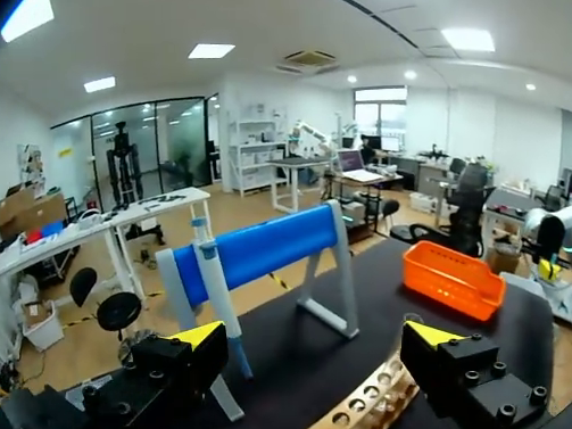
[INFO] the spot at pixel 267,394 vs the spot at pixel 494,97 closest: The spot at pixel 267,394
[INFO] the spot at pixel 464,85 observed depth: 337 cm
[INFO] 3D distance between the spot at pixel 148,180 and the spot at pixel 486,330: 603 cm
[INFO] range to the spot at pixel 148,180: 499 cm
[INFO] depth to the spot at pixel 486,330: 37 cm
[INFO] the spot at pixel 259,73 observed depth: 449 cm
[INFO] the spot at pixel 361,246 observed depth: 242 cm
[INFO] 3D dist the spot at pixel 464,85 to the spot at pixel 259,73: 424 cm
